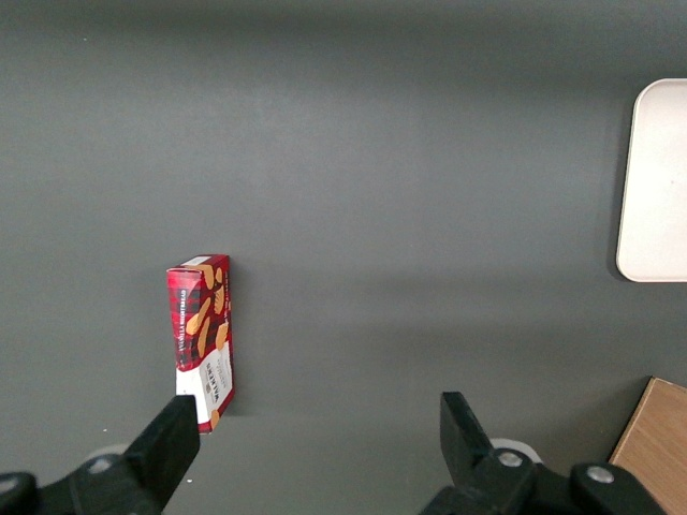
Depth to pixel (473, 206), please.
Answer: Approximately 21.0 inches.
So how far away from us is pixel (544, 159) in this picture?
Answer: Approximately 20.7 inches.
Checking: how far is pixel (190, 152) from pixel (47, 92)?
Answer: Approximately 7.3 inches.
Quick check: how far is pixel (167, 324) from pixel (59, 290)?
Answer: Approximately 5.7 inches.
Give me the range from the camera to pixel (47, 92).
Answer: Approximately 19.9 inches.
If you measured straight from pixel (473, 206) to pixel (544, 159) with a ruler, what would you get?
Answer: Approximately 4.2 inches.
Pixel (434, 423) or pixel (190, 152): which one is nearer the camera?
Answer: Pixel (190, 152).
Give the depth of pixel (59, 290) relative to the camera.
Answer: Approximately 21.4 inches.
